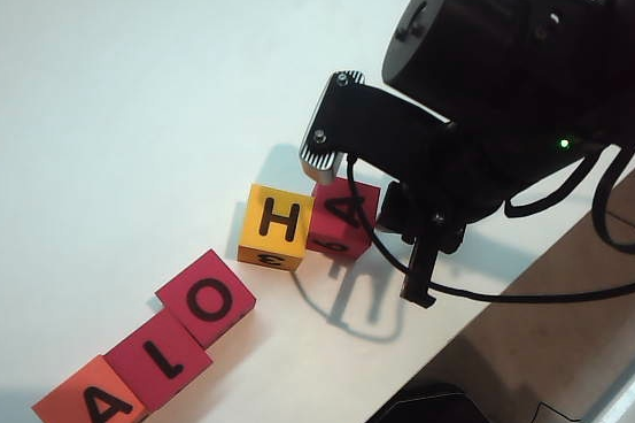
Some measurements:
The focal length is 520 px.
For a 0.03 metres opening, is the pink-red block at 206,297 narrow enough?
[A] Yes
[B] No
[B] No
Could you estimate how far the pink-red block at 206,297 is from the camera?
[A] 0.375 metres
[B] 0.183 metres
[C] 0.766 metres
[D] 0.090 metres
[A] 0.375 metres
